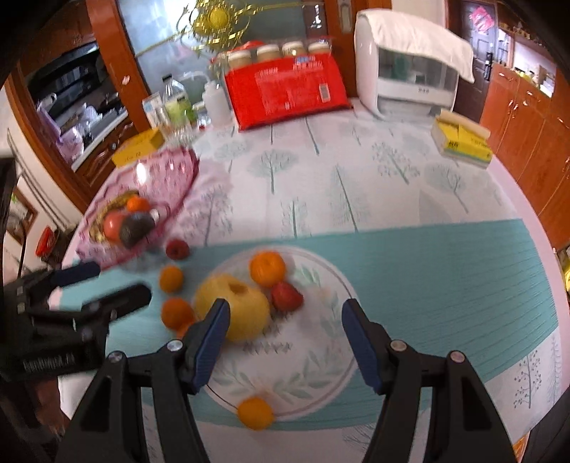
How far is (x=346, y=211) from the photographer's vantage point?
0.972 ft

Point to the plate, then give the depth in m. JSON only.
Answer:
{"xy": [320, 356], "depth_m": 0.200}

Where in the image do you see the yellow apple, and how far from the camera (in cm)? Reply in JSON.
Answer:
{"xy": [236, 306], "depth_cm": 18.1}

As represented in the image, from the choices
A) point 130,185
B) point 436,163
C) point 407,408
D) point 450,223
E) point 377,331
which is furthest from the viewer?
point 130,185

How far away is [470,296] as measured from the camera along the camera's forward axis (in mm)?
198

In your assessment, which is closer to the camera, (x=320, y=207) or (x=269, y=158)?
(x=320, y=207)

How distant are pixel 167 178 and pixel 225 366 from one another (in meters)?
0.352

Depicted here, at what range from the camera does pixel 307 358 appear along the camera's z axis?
200mm

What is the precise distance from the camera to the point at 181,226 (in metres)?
0.325

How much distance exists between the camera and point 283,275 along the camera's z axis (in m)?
0.231

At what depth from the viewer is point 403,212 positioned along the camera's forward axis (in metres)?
0.282

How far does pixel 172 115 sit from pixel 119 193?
305 mm

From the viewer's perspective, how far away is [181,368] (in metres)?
0.065

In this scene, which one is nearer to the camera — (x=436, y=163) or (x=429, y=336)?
(x=429, y=336)

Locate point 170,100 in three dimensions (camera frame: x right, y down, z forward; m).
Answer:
(-0.333, -0.416, 0.457)

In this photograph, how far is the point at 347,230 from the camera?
0.278 meters

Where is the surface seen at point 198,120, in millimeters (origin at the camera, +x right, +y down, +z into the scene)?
(-264, -376, 543)

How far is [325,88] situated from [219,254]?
1.484 feet

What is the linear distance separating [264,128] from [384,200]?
34.0cm
